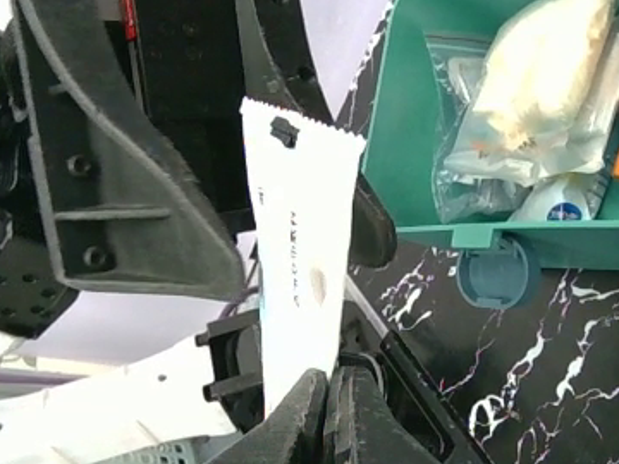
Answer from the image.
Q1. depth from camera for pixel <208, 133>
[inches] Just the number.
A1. 9.4

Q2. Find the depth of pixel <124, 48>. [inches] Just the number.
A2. 9.0

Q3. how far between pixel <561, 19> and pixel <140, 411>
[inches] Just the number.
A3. 14.2

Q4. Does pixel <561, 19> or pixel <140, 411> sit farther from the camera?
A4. pixel <140, 411>

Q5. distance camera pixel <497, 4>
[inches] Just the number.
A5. 16.1

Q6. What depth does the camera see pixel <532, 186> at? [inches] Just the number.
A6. 16.0

